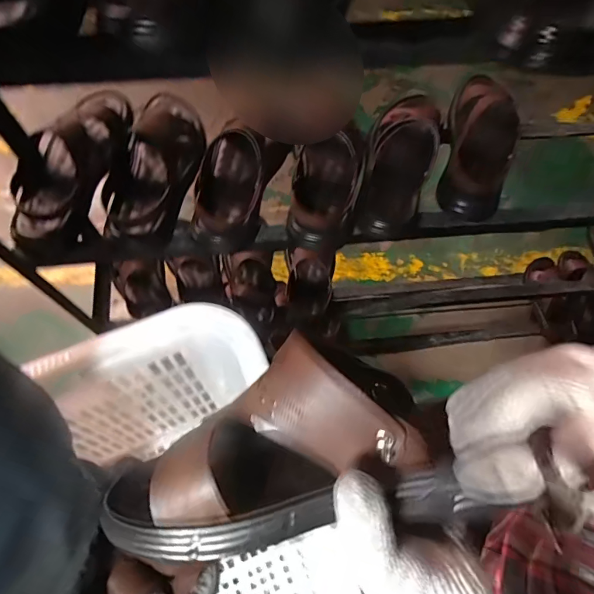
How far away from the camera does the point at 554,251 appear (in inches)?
62.07

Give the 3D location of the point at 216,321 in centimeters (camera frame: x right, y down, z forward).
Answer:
(-11.0, 3.4, 56.9)

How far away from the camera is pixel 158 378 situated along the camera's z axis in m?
0.668

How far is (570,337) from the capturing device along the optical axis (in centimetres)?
121.4

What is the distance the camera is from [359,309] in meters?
0.942

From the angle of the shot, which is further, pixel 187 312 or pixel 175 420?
pixel 175 420

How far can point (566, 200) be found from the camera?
6.002 feet

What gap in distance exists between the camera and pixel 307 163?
26.89 inches

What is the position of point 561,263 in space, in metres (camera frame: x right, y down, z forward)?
(0.848, -0.106, 1.344)

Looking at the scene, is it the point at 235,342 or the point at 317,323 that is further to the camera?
the point at 317,323

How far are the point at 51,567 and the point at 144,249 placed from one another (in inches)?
17.91

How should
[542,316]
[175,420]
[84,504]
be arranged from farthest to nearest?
[542,316]
[175,420]
[84,504]

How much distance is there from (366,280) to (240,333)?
99.0 cm

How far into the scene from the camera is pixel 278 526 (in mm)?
237

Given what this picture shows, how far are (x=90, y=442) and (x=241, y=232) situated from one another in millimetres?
514

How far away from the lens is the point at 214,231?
0.583m

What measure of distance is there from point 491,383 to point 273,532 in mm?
150

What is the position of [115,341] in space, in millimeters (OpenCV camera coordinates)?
(-241, 59, 558)

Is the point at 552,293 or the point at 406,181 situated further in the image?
the point at 552,293

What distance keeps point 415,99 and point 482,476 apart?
2.145ft

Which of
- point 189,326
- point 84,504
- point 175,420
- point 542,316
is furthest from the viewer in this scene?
point 542,316

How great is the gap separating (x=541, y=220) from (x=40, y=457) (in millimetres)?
765

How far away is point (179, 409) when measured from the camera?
2.700 feet
